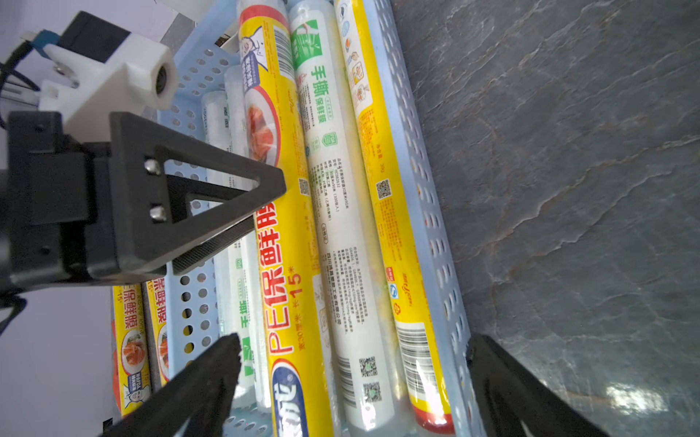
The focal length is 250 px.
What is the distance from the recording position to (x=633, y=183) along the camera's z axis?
0.414 feet

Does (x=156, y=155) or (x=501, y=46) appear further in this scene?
(x=501, y=46)

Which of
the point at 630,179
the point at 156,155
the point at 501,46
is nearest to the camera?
the point at 156,155

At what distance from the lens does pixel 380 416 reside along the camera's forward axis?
150 millimetres

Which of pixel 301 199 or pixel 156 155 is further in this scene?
pixel 301 199

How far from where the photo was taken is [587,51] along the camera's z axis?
0.454 feet

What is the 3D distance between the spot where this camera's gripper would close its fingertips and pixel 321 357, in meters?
0.07

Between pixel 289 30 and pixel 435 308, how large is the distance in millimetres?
217

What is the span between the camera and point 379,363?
0.507 ft

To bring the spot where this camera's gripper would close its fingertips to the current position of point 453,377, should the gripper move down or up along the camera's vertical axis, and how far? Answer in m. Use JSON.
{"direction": "down", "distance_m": 0.019}

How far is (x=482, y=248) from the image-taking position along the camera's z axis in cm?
16.2

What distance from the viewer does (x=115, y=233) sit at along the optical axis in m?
0.09

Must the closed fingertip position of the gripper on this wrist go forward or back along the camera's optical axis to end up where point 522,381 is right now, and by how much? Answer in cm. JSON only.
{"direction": "back", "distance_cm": 2.6}

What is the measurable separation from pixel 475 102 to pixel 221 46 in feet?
0.77

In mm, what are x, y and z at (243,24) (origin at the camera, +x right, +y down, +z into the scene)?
(-80, -133, 184)

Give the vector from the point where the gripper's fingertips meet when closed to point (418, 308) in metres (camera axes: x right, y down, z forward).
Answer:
(0.039, 0.001, 0.049)

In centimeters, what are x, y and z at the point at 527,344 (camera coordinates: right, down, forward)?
(10.6, 7.3, 14.7)

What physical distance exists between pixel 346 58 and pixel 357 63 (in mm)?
15

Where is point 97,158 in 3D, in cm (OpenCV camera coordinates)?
(-10.3, -2.1, 9.9)

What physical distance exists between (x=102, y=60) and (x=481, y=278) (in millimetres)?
235

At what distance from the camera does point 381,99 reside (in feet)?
0.54

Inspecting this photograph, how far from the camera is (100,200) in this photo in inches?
3.69

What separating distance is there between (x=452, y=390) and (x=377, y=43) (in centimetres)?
18.1

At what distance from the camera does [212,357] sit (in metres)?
0.08

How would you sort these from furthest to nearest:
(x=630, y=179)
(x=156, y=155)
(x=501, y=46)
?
1. (x=501, y=46)
2. (x=630, y=179)
3. (x=156, y=155)

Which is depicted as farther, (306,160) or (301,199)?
(306,160)

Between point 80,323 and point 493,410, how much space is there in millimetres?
827
